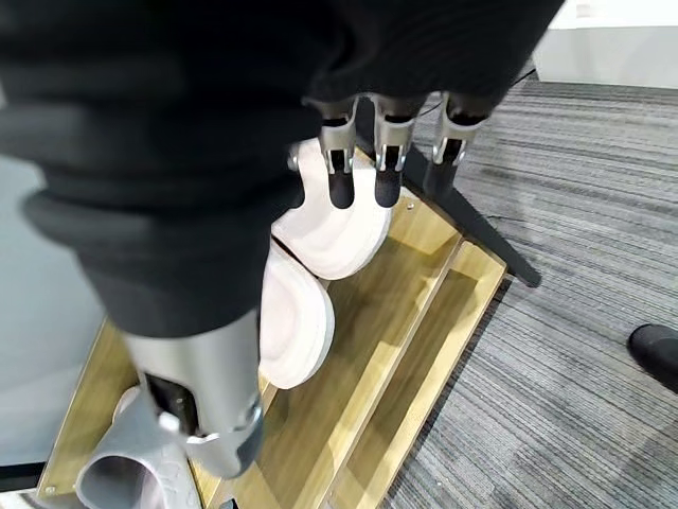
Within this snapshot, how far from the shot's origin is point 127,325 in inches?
2.00

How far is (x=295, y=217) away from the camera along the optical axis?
11.24 inches

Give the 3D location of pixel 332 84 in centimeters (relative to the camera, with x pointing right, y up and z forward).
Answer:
(0.1, 3.9, 6.9)

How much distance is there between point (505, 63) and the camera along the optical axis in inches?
2.75

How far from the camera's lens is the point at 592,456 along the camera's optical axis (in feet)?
1.586

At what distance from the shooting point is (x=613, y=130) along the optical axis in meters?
0.556

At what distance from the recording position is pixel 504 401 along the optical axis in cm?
57.2

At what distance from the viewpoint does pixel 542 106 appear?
638 mm

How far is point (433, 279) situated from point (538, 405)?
1.077ft

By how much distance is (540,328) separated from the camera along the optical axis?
56.3 centimetres

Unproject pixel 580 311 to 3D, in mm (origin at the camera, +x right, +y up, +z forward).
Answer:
(409, -63, 534)

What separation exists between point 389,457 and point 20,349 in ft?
1.802

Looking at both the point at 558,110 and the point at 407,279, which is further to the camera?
the point at 558,110

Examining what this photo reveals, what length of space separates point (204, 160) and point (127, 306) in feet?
0.081

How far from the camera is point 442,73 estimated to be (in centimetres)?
6.9

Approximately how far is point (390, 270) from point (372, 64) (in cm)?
38.4

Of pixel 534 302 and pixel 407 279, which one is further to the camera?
pixel 534 302

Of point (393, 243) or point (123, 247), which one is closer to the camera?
point (123, 247)

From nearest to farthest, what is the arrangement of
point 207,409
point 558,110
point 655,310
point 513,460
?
1. point 207,409
2. point 655,310
3. point 513,460
4. point 558,110

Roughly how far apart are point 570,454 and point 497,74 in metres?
0.629

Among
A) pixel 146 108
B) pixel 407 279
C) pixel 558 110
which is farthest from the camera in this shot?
pixel 558 110

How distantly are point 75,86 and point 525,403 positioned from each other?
0.673 meters

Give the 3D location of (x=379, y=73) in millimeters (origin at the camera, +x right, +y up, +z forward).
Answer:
(11, 40, 67)
